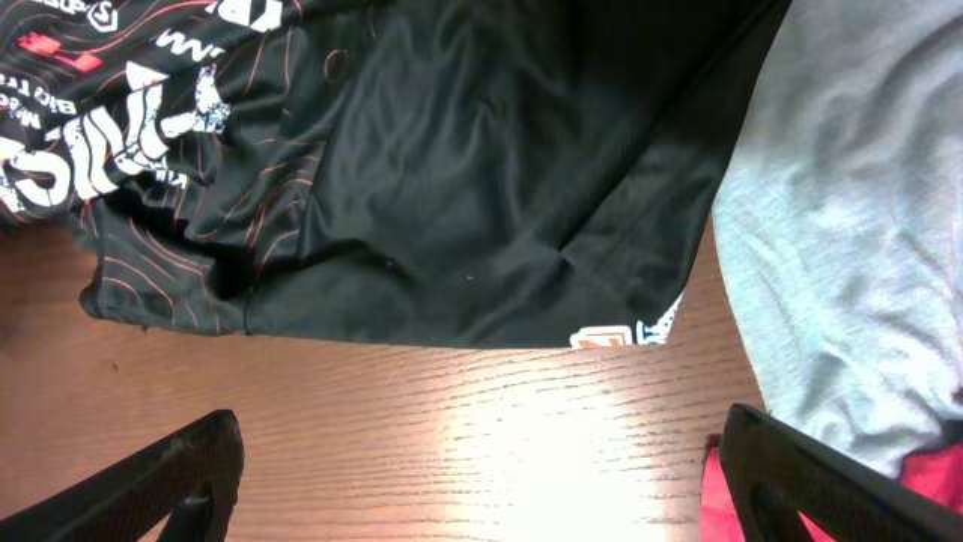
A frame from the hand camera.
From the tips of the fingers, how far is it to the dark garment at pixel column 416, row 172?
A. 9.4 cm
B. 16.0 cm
B. 16.0 cm
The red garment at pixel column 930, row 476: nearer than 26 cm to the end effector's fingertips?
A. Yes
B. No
A. Yes
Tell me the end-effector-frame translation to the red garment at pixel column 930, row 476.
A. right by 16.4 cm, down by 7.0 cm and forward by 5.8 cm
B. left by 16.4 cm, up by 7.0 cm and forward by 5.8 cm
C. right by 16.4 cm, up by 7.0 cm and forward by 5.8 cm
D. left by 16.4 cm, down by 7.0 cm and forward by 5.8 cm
A. right by 16.4 cm, down by 7.0 cm and forward by 5.8 cm
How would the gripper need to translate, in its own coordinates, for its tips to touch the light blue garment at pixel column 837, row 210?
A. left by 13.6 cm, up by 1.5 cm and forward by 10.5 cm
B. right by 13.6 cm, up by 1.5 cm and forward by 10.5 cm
B. right by 13.6 cm, up by 1.5 cm and forward by 10.5 cm
